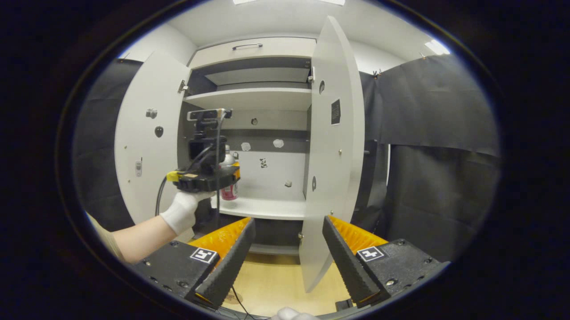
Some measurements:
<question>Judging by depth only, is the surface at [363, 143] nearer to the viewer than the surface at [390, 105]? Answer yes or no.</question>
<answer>Yes.</answer>
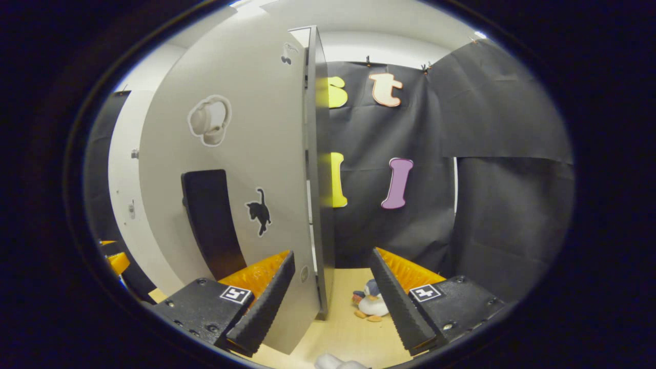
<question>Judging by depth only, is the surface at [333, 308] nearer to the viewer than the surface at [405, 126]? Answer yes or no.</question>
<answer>Yes.</answer>
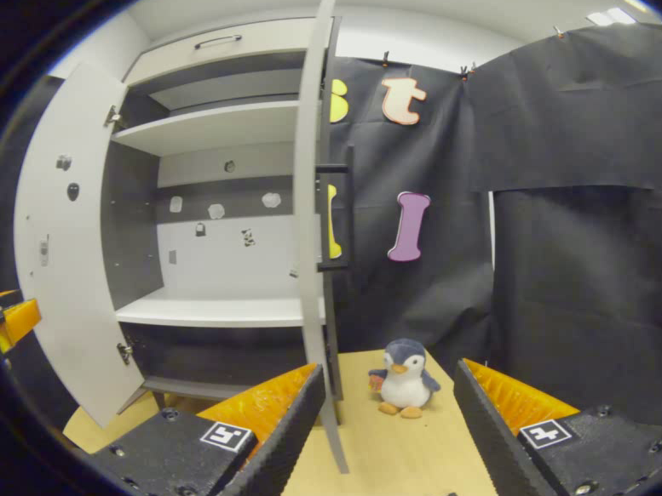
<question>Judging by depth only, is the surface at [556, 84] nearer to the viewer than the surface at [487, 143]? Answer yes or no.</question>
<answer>Yes.</answer>
